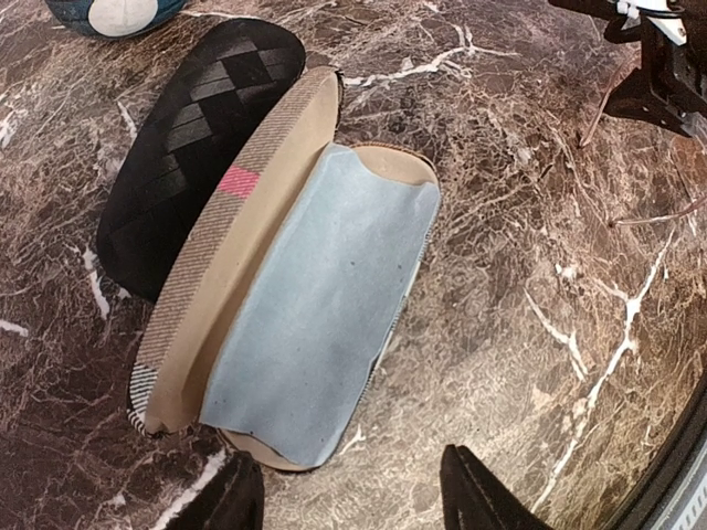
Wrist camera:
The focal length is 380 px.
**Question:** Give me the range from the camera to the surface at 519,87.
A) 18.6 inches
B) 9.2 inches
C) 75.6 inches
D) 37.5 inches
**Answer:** B

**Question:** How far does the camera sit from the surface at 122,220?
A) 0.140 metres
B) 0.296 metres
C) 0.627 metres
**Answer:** A

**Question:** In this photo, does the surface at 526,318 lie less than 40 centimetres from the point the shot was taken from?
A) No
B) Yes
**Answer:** B

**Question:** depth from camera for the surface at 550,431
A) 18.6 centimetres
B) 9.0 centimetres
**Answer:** A

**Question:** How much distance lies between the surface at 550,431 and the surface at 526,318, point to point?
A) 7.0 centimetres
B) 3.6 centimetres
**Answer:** A

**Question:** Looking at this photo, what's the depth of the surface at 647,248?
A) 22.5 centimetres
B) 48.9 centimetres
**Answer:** A

